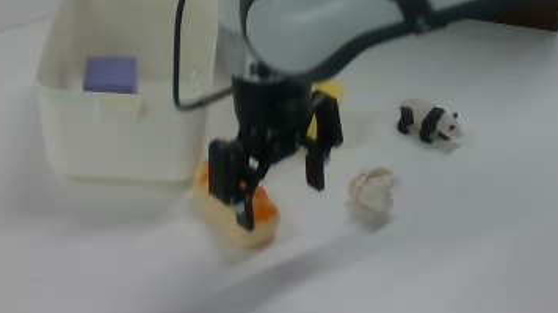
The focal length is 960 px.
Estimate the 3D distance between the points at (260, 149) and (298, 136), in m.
0.040
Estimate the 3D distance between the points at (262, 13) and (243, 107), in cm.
19.9
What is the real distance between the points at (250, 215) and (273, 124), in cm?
10.5
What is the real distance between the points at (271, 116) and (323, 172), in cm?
13.1
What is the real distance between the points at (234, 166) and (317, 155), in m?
0.114
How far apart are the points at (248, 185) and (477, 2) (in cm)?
34.6
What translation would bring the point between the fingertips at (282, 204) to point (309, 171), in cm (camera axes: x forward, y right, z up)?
2.1, 2.7, 3.0
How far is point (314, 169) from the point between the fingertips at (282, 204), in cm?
4.7
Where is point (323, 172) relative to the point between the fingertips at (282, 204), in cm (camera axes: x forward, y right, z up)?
0.9, 4.1, 3.0
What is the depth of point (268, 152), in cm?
89.3
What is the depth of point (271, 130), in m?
0.896
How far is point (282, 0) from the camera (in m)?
0.684
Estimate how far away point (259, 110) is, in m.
0.864
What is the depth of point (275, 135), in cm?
90.0
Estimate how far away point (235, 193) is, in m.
0.890
